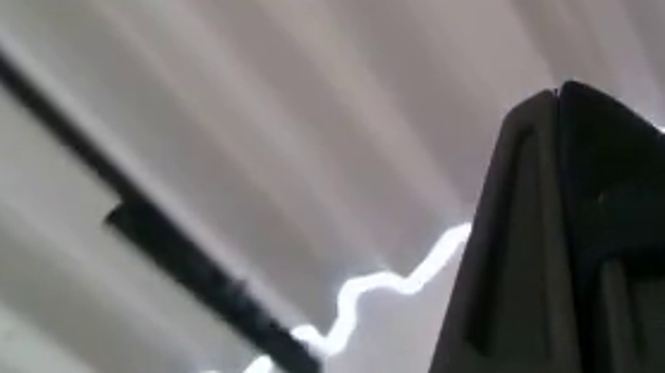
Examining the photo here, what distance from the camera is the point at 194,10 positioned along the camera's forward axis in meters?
1.17

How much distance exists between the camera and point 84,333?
1479 millimetres

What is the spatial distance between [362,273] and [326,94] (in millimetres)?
393

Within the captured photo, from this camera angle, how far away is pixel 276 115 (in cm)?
128.6

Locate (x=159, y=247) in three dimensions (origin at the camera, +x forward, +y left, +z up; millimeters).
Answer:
(710, 142, -51)

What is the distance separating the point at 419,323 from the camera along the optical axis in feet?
4.72

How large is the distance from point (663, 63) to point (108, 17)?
0.91 metres

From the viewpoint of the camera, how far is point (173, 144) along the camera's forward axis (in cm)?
129.1

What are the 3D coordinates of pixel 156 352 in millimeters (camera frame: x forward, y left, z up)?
(1541, 310, -302)

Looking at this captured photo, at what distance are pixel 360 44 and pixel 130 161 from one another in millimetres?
396

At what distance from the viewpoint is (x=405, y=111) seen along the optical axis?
1.31 meters

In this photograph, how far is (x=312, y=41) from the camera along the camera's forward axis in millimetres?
1223

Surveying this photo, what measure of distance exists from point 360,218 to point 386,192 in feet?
0.23

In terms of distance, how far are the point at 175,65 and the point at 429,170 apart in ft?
1.51

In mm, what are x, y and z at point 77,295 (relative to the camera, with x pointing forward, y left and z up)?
(1436, 416, -180)

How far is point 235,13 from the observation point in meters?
1.18

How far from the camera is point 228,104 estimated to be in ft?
4.15
